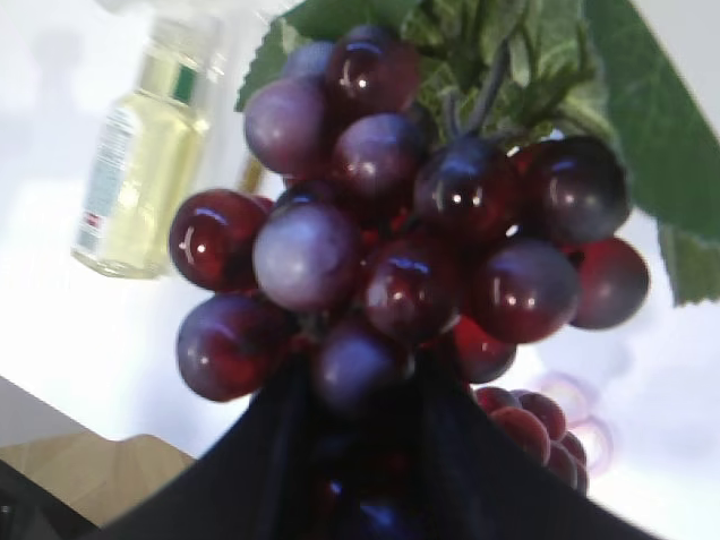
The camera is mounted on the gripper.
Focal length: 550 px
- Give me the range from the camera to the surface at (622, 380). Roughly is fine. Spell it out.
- Twelve inches.
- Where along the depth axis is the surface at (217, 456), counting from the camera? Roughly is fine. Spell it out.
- Three inches.
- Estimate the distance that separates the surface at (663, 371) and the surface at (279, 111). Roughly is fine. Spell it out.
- Eleven inches.
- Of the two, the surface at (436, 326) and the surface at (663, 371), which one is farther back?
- The surface at (663, 371).
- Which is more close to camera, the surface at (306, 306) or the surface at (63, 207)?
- The surface at (306, 306).
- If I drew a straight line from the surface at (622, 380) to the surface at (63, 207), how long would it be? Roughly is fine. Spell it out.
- Twenty inches.
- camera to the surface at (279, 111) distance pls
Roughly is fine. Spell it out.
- Four inches.
